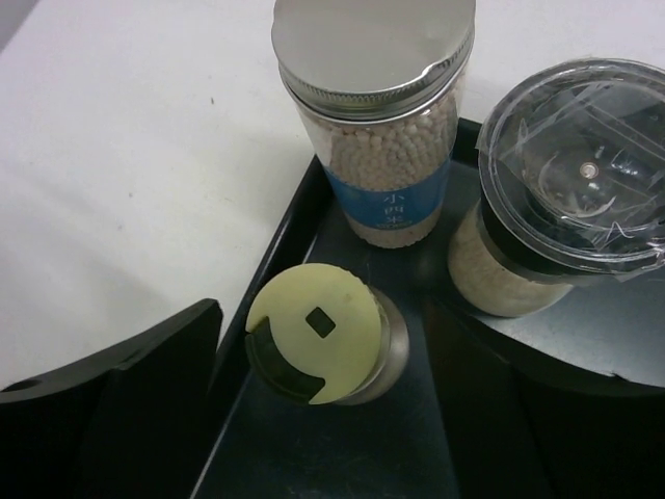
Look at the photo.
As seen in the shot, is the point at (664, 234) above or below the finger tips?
above
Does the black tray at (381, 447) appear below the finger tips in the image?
yes
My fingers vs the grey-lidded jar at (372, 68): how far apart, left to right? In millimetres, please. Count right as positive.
15
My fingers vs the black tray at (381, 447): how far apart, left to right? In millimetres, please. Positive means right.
31
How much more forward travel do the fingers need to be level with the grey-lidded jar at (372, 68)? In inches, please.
1.0
